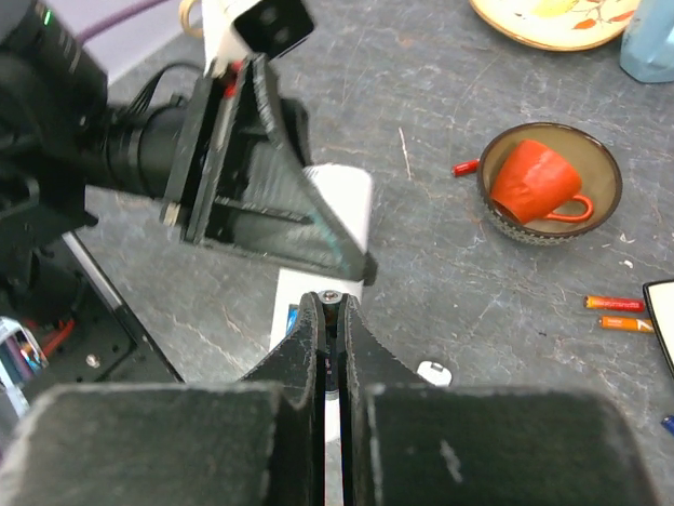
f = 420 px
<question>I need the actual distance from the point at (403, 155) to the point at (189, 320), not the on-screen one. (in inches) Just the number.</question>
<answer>10.7</answer>
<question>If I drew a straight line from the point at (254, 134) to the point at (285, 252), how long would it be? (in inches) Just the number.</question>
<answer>2.4</answer>
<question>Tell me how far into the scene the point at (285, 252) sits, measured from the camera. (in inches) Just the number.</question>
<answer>8.2</answer>
